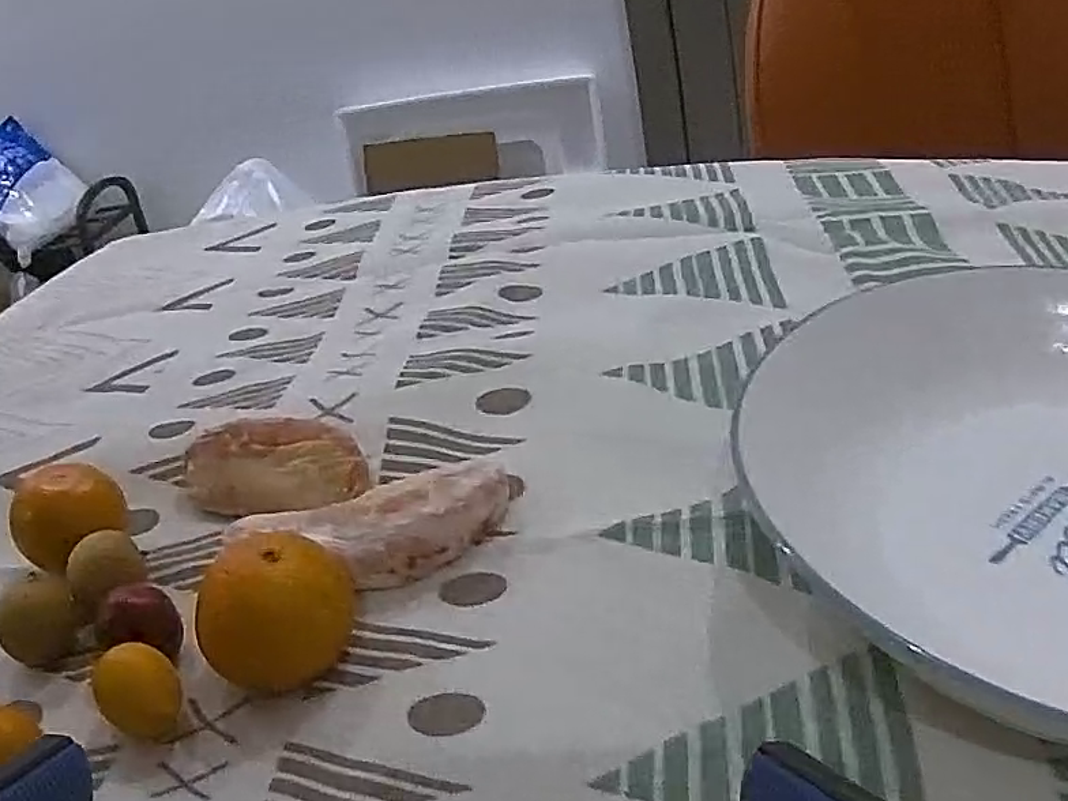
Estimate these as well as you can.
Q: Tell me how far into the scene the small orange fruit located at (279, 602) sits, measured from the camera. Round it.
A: Looks like 0.25 m.
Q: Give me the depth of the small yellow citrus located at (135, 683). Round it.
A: It's 0.25 m away.
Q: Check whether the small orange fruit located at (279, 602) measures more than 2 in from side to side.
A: nope
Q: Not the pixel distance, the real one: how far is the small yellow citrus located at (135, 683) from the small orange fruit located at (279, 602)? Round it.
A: They're about 0.04 m apart.
